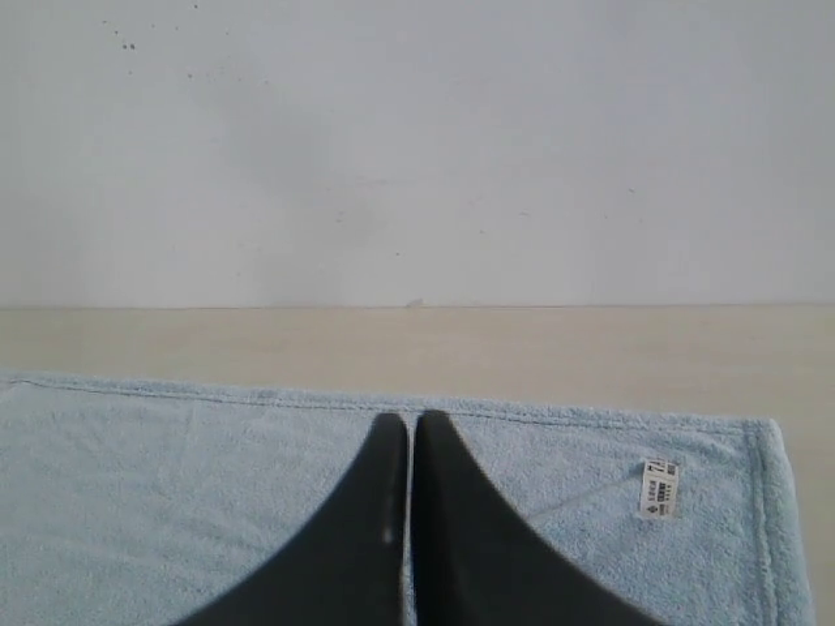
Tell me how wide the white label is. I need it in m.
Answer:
0.020 m
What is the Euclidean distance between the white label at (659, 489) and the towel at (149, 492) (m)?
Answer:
0.366 m
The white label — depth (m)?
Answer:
0.418 m
